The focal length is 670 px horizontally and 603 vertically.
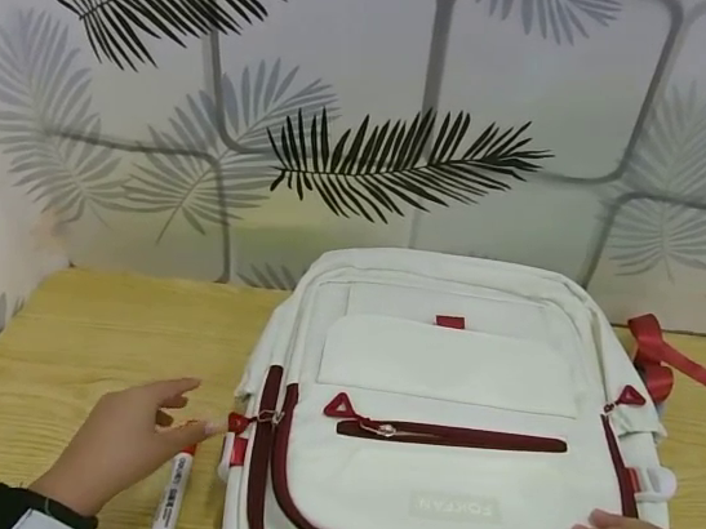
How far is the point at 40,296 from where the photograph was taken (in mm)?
747

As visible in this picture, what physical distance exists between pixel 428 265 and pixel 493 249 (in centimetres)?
7.9

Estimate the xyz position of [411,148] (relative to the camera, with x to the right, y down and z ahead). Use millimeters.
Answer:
(56, -123, 632)

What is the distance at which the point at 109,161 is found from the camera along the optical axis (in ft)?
2.219

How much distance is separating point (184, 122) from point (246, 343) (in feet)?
0.815

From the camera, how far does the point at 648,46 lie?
0.535 meters

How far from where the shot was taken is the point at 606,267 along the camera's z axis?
0.696 m

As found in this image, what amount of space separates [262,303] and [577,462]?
399 millimetres

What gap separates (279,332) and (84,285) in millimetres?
292

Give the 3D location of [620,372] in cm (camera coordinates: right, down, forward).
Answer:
(23.8, 10.6, 57.9)

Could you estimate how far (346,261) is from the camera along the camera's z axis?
682 mm

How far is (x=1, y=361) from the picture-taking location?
0.666 meters

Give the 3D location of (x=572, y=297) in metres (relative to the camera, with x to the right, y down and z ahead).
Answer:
(0.221, 0.037, 0.657)

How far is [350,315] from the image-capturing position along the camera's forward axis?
59.4cm

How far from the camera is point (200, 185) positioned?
0.686 metres

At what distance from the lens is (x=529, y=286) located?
0.668 metres
